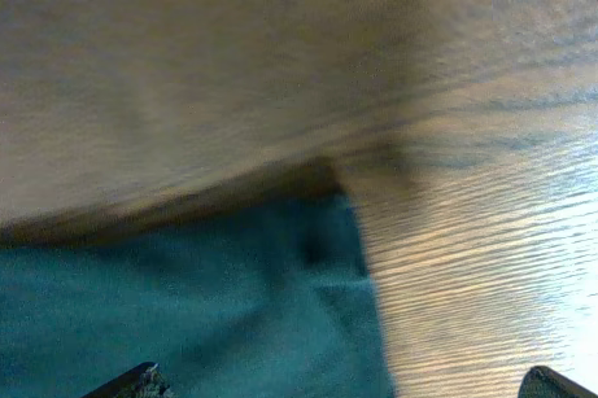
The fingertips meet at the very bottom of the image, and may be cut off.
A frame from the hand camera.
How much left-right adjustment before the fingers are lined up with the teal cloth at pixel (230, 297)? No need to be exact. Say it as you would aloud.
Answer:
Four centimetres left
Given the gripper's current pointing direction, how far ahead of the fingertips is the teal cloth at pixel (230, 297)? No need to be exact. Say it as you would aloud.
Answer:
Six centimetres
